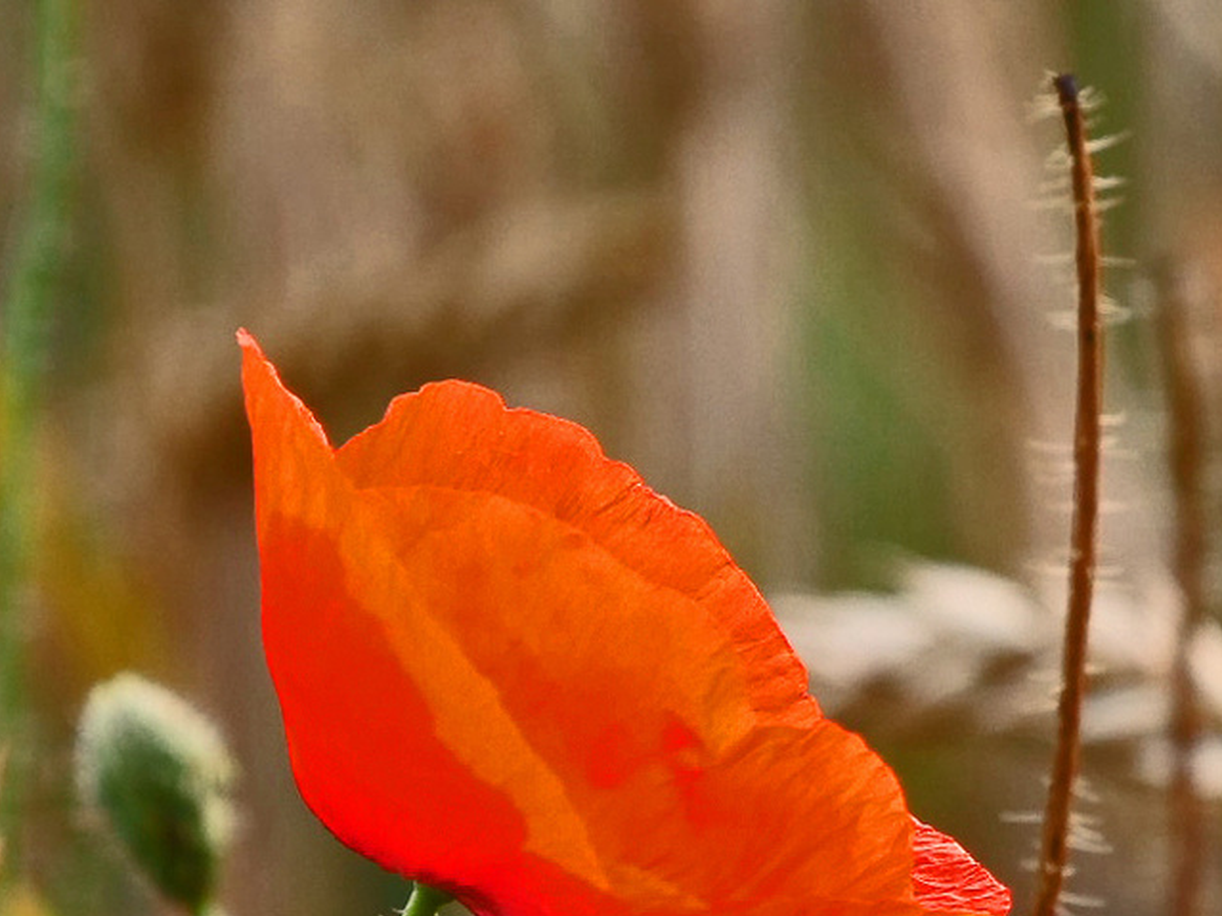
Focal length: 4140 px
Question: Edge to edge, how wide is the green seed pod at 157,785 in millimetres? No need to be exact. Answer in JSON.
Answer: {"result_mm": 11}

Question: What size is the green seed pod at 157,785 along its longest edge in millimetres? No need to be exact. Answer in JSON.
Answer: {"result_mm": 19}

Question: Is the green seed pod at 157,785 nearer the camera than the poppy petal at 572,710, or is it the reverse? Answer in JSON.
Answer: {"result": "poppy petal"}

